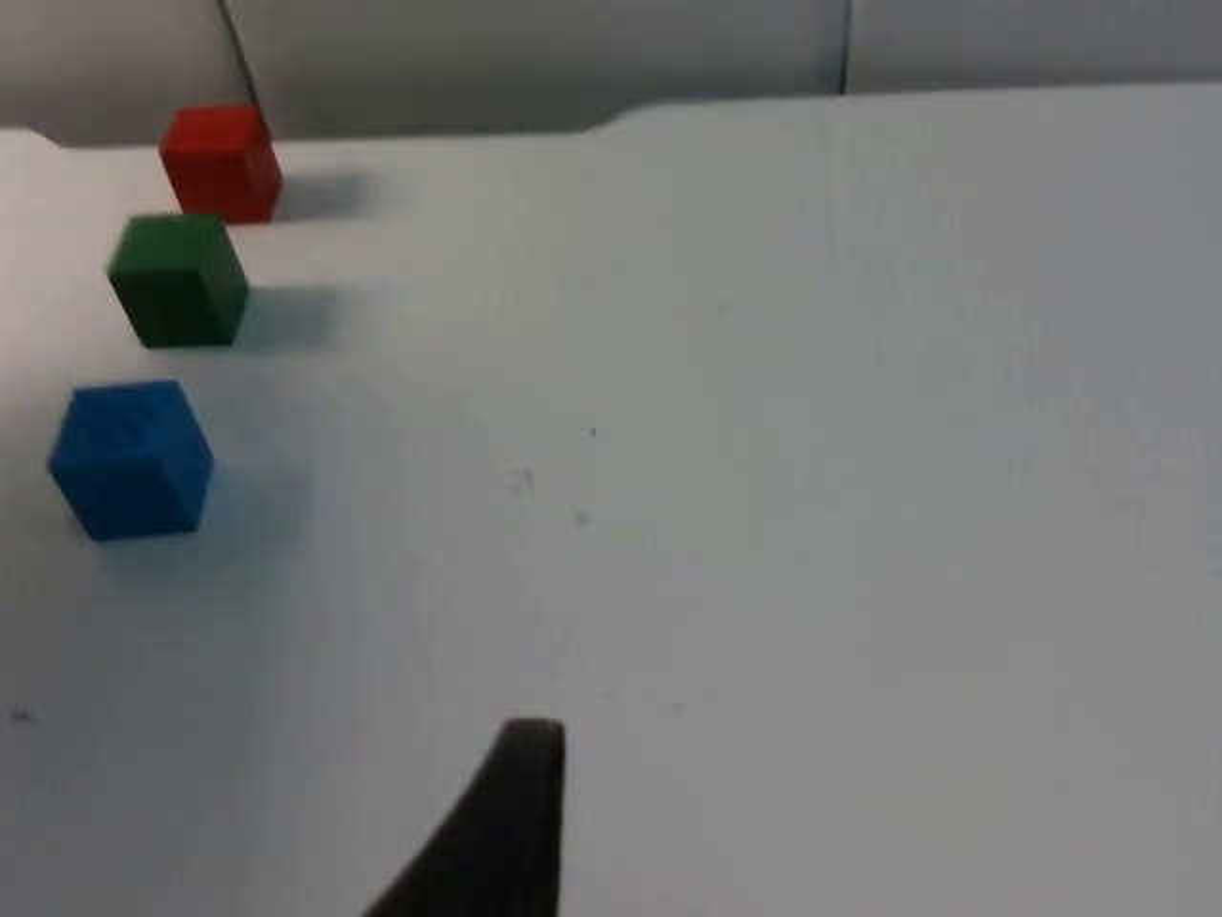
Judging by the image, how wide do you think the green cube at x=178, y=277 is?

It measures about 7.1 cm.

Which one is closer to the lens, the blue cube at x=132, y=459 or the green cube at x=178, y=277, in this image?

The blue cube sits closer.

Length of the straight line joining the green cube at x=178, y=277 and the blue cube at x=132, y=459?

The distance is about 13.4 cm.

